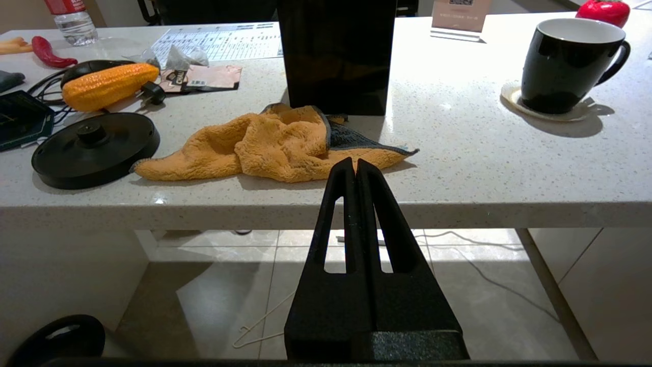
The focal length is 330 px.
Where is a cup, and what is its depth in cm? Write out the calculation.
Position in the image: (565, 66)
Opposite edges: (562, 113), (586, 19)
Size in the image = √((586 - 562)² + (113 - 19)²) = 97 px
Real size ≈ 11.6 cm
Distance from the camera = focal length · real size / size in the image = 330 · 11.6 / 97 = 39.5 cm
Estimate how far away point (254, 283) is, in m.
1.324
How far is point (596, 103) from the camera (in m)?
0.456
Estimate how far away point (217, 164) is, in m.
0.363
